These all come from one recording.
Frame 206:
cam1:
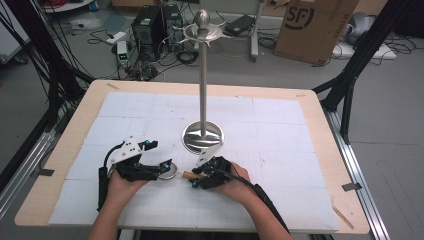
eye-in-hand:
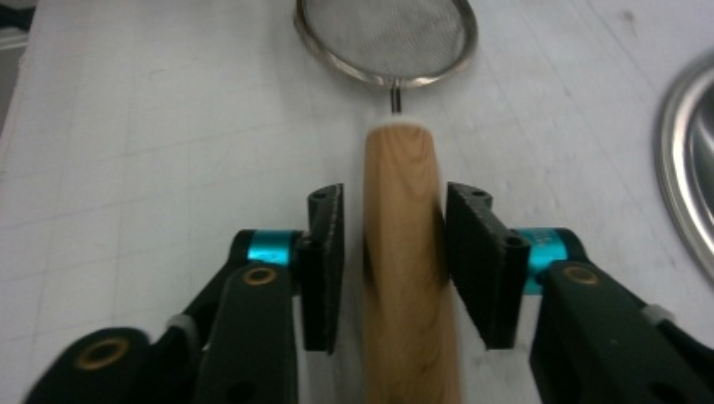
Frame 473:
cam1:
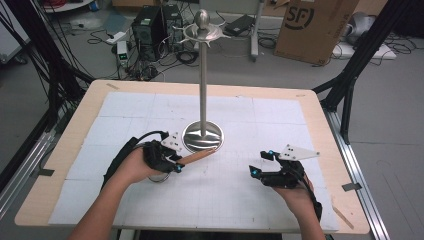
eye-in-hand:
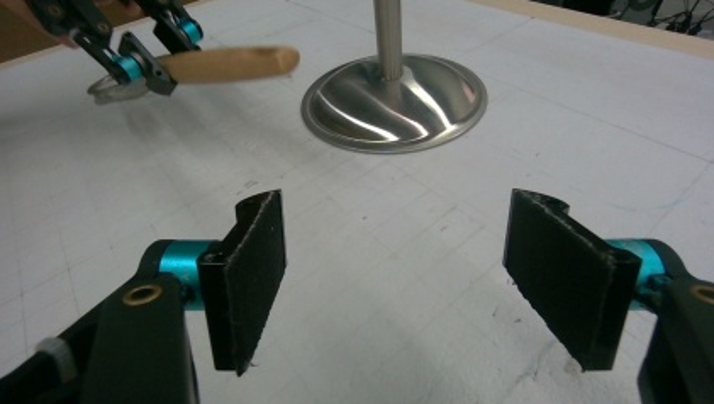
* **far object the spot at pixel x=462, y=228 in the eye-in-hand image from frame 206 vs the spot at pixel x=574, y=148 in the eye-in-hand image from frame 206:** The spot at pixel x=574, y=148 in the eye-in-hand image from frame 206.
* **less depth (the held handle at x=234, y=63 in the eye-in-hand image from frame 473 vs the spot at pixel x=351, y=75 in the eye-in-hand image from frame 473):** The held handle at x=234, y=63 in the eye-in-hand image from frame 473.
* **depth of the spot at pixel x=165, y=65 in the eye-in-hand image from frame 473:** 24.7 centimetres.
